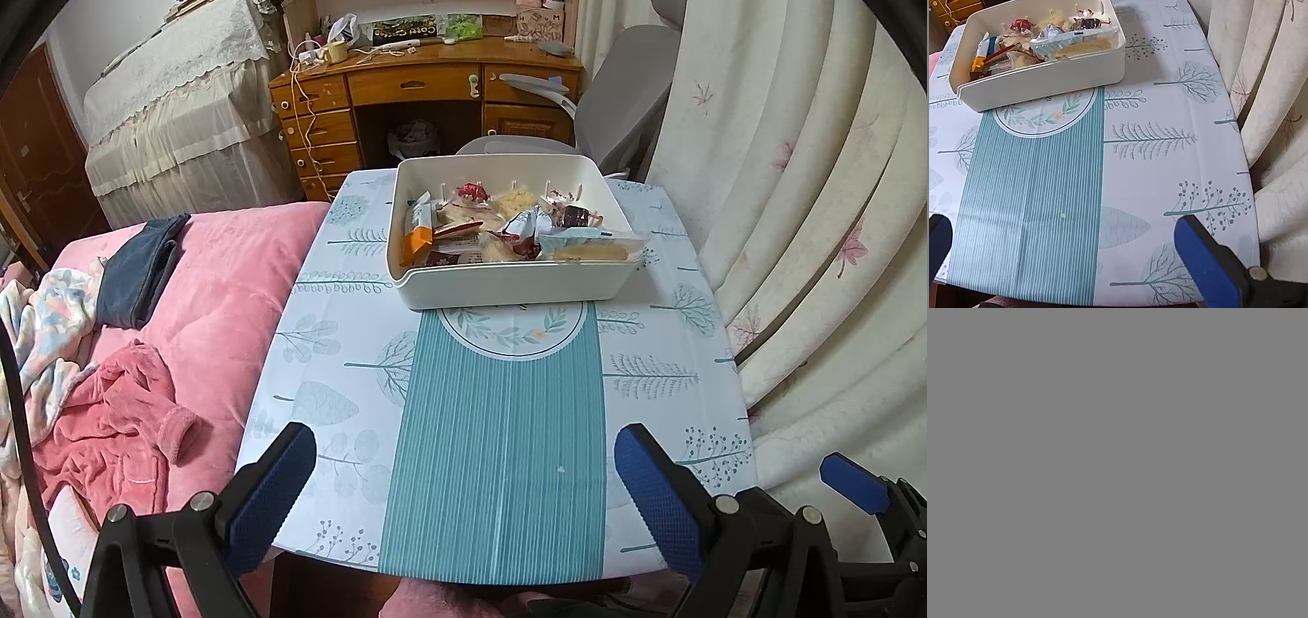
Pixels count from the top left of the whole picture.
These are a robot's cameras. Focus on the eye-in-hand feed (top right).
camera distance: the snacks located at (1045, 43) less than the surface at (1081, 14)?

Yes.

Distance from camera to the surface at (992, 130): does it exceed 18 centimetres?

Yes.

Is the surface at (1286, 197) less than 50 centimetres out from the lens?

Yes.

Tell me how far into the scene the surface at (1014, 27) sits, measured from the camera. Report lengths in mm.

503 millimetres.

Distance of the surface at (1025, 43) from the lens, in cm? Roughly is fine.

51 centimetres.

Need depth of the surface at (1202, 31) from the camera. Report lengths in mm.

519 millimetres.

